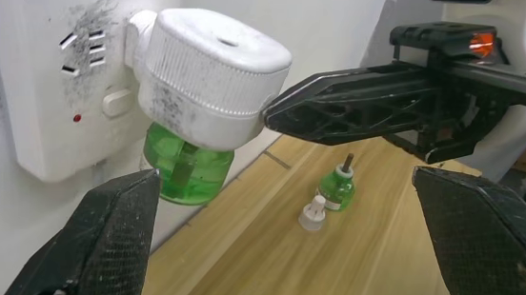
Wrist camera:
the white cap how wide
Report lengths in cm. Reply in plain English.
The width of the white cap is 2.6 centimeters.
What's the physical length of the white cap (cm)? Reply in plain English.
Along its longest axis, the white cap measures 4.3 centimeters.
What depth would a depth sensor at the camera report for the white cap (cm)? Reply in plain English.
The z-distance from the camera to the white cap is 42.3 centimeters.
In the actual world, the white cap is how far from the green liquid bottle (cm)? Reply in plain English.
The estimated distance from the green liquid bottle to the white cap is 30.5 centimeters.
Find the distance between the green liquid bottle and the camera. Report lengths in cm. Reply in plain English.
In this image, the depth of the green liquid bottle is roughly 13.7 centimeters.
